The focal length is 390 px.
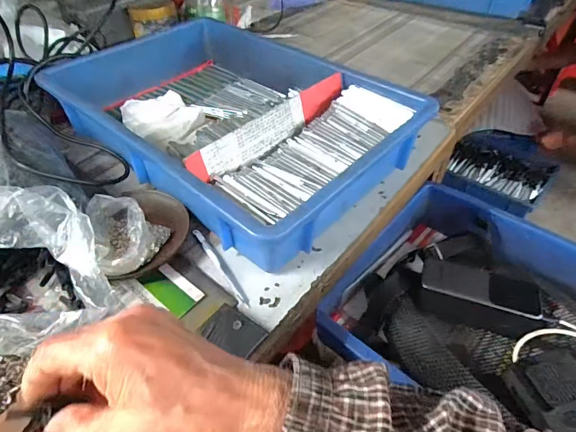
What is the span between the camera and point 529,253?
1.638 ft

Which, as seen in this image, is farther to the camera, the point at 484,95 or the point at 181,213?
the point at 484,95

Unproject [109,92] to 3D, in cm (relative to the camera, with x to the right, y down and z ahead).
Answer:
(-25.5, -17.6, 55.9)

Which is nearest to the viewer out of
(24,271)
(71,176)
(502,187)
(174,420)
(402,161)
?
(174,420)

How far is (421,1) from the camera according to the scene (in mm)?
928

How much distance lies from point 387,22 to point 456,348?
2.222 ft

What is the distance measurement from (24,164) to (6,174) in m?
0.019

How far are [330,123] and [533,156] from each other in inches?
51.40

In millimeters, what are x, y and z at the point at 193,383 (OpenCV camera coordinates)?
(-45, 79, 184)

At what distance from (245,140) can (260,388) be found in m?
0.287

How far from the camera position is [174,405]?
0.180m

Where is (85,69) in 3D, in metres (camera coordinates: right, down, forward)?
(-0.276, -0.201, 0.534)

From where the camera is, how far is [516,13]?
0.852 m

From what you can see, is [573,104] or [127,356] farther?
[573,104]

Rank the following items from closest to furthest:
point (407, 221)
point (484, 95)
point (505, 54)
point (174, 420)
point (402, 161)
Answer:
point (174, 420), point (402, 161), point (407, 221), point (484, 95), point (505, 54)

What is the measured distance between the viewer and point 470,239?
1.769 ft

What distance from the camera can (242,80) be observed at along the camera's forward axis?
2.063 feet

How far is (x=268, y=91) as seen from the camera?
60.1 cm

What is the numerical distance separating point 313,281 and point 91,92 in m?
0.409

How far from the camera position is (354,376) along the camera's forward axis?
218mm

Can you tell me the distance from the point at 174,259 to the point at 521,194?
51.27 inches

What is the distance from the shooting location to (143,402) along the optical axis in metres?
0.180

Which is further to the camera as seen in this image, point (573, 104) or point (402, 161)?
point (573, 104)
